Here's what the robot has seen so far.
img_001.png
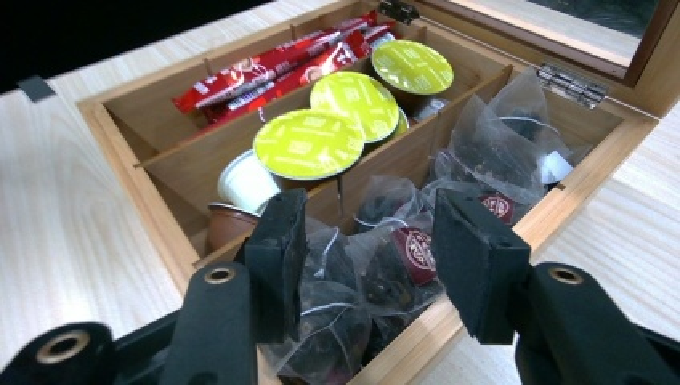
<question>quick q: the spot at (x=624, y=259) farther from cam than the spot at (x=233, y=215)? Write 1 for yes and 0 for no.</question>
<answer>1</answer>
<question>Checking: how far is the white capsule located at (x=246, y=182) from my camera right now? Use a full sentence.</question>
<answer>Seen from the camera, the white capsule located at (x=246, y=182) lies at a depth of 18.7 centimeters.</answer>
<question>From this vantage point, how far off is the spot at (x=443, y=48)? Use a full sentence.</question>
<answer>From the viewpoint of this photo, the spot at (x=443, y=48) is 24.3 centimeters away.</answer>
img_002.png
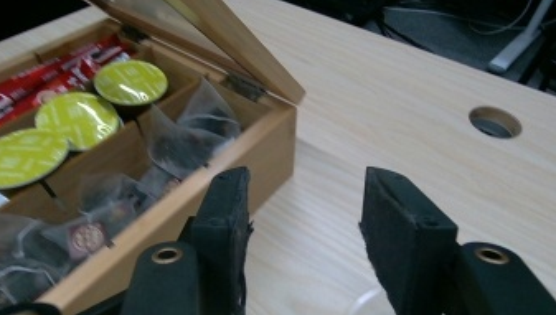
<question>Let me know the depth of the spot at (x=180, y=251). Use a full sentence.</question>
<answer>The scene depth at the spot at (x=180, y=251) is 6.8 centimeters.</answer>
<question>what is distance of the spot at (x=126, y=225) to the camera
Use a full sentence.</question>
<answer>From where the picture was taken, the spot at (x=126, y=225) is about 20.9 centimeters away.</answer>
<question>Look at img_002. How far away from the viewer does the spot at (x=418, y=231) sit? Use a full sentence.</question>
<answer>The photo places the spot at (x=418, y=231) at a depth of 6.9 centimeters.</answer>
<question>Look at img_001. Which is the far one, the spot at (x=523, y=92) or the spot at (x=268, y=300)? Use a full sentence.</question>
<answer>From the camera's viewpoint, the farther of the spot at (x=523, y=92) and the spot at (x=268, y=300) is the spot at (x=523, y=92).</answer>
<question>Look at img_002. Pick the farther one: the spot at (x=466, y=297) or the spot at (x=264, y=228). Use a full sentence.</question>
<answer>For the spot at (x=466, y=297) versus the spot at (x=264, y=228), the deeper object is the spot at (x=264, y=228).</answer>
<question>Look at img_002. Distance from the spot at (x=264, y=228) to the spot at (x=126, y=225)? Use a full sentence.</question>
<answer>The spot at (x=126, y=225) and the spot at (x=264, y=228) sit about 10.5 centimeters from each other.</answer>
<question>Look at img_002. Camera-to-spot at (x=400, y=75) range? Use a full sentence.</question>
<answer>Looking through the camera, the spot at (x=400, y=75) is about 42.0 centimeters away.</answer>
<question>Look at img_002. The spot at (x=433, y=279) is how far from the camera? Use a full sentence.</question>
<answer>Relative to the camera, the spot at (x=433, y=279) sits at a depth of 7.2 centimeters.</answer>
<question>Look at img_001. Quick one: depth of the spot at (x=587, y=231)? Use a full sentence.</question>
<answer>The spot at (x=587, y=231) appears at a camera distance of 22.4 centimeters.</answer>
